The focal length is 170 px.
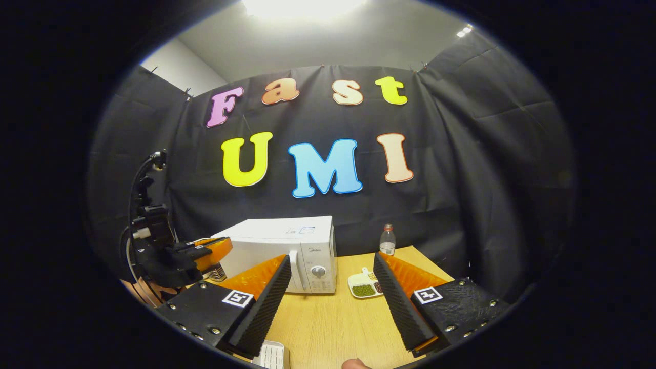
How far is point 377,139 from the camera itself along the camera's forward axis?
0.832m

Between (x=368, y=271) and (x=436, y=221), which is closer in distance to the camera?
(x=368, y=271)

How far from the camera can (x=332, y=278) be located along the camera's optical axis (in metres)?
0.432

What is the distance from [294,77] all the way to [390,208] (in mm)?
1108

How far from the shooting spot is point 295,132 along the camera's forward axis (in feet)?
2.719

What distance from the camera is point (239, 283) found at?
84 mm

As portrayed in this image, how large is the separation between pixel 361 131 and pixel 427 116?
19.31 inches

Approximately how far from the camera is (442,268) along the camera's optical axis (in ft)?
2.299

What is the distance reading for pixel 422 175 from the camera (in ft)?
2.654

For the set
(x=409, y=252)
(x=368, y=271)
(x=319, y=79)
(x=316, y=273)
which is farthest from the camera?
(x=319, y=79)

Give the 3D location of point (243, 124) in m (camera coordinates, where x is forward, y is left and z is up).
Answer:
(0.822, 0.517, 0.428)

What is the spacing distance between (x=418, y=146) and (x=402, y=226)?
0.517 meters

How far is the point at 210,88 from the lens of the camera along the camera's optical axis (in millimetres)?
1403

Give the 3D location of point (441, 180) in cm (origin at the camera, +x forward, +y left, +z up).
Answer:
(78.4, -62.5, 4.8)

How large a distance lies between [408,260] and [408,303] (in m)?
0.682

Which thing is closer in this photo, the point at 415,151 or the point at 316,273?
the point at 316,273

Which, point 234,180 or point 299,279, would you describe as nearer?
point 299,279

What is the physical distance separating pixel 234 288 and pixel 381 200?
31.22 inches

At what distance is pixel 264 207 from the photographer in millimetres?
792

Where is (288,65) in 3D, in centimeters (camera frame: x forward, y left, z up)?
(99.5, 35.2, 117.8)

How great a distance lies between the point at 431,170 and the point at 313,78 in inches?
38.32

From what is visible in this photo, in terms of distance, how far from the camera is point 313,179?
81.4cm

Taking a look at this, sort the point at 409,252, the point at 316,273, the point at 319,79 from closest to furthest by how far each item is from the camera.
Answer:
the point at 316,273, the point at 409,252, the point at 319,79
